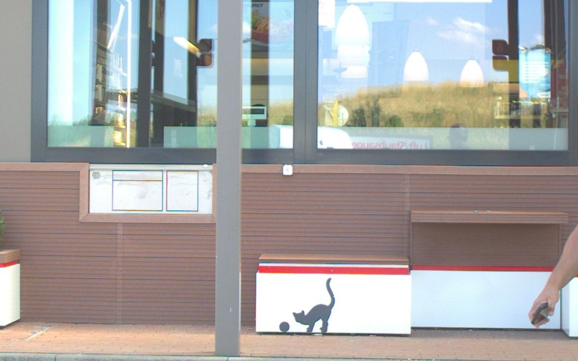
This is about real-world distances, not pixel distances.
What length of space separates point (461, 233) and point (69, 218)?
266cm

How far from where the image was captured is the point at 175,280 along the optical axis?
11.3 m

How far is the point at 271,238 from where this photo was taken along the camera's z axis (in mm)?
11238

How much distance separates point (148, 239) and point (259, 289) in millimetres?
827

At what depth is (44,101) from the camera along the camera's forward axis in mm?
11362

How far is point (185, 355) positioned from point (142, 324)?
147 cm

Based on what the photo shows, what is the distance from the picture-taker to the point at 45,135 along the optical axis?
11.4 m

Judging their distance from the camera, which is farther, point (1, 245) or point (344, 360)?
point (1, 245)

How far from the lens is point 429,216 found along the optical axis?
1081 centimetres

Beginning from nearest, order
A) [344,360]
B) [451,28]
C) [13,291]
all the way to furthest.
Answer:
[344,360] → [13,291] → [451,28]

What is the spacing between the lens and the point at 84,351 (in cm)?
994

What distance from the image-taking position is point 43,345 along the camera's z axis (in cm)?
1025

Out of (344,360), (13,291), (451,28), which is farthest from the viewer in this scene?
(451,28)

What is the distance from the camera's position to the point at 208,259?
1128cm

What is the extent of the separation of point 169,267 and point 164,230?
258 millimetres

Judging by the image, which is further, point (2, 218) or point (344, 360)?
point (2, 218)

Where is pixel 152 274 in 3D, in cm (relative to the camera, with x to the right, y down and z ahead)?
(-93, 64, 1128)

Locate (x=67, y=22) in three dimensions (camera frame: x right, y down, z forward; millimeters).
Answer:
(-1541, -1093, 11482)

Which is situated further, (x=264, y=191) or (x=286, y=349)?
(x=264, y=191)

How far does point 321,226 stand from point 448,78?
873cm

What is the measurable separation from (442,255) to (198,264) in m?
1.65

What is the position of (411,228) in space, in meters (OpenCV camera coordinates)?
(0.82, 0.32, 11.20)

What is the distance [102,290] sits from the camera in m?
11.3
